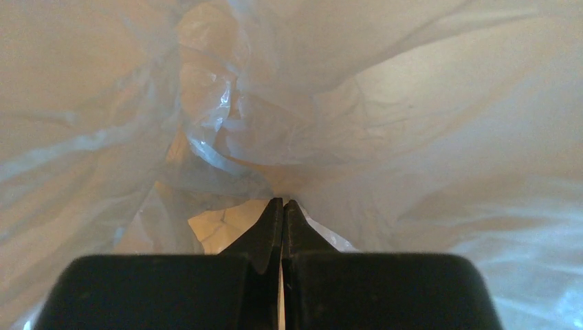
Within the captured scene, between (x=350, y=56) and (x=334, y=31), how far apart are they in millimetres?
12

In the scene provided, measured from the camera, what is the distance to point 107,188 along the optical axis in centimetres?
16.1

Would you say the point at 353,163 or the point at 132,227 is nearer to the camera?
the point at 353,163

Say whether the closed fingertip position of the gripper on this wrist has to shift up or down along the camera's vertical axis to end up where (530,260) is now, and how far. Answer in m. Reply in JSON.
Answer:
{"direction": "down", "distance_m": 0.027}

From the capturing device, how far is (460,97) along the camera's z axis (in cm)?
12.0

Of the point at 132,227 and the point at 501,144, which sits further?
the point at 132,227

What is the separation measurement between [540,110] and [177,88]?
15.5cm

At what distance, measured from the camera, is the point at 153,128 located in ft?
0.476

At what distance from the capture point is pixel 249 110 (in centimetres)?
13.1

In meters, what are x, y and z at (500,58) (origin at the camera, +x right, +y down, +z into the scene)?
(0.080, -0.041, 0.111)

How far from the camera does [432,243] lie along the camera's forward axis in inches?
5.64

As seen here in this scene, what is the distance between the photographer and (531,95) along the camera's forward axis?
11.7 centimetres

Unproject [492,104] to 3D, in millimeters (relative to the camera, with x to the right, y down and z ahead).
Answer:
(84, -26, 120)

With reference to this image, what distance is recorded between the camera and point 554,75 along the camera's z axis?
112 millimetres

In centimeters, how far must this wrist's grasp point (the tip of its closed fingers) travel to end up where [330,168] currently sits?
3.1

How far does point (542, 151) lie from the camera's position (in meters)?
0.130

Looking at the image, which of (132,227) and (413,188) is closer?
(413,188)

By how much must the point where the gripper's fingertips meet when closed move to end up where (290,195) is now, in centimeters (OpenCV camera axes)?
(0.4, -0.4, 0.3)

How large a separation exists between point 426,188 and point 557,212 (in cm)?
6.1

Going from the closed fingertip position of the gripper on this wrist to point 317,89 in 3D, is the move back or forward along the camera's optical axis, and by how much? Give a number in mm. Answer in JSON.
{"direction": "back", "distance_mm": 25}

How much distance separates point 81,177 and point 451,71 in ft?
0.616

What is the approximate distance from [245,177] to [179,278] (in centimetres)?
11.6

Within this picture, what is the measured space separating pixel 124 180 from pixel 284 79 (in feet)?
0.337

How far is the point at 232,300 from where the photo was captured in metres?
0.034

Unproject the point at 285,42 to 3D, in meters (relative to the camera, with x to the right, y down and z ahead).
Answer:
(-0.001, -0.050, 0.116)
